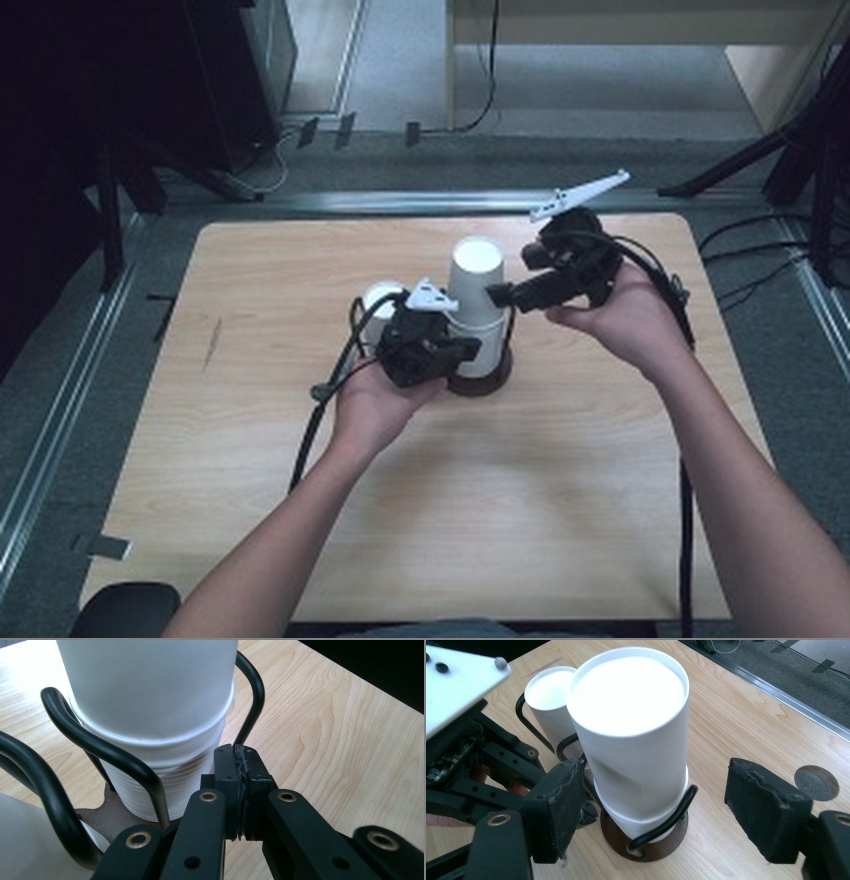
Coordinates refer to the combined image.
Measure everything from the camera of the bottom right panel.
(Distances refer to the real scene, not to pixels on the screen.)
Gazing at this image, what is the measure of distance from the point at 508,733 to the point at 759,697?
361mm

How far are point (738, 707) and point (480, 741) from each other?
0.342 meters

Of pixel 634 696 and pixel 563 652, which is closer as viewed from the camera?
pixel 634 696

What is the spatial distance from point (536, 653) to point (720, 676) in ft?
1.265

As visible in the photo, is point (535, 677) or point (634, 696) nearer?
point (634, 696)

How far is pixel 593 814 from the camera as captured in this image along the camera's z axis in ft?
0.584

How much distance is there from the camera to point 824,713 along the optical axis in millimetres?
1080

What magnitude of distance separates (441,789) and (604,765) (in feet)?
0.318

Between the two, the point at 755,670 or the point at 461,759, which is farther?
the point at 755,670

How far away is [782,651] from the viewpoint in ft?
4.323

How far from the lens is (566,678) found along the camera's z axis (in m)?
0.204

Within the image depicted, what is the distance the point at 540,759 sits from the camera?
0.335 metres

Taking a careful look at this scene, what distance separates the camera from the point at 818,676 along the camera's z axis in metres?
1.201

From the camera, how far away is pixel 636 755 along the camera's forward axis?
11.0 centimetres

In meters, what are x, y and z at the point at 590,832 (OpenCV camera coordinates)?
(-0.059, 0.091, 0.274)

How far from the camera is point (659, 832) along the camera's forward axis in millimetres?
145

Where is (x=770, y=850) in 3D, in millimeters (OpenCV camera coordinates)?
(44, 30, 71)

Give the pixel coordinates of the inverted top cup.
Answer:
[633, 735]
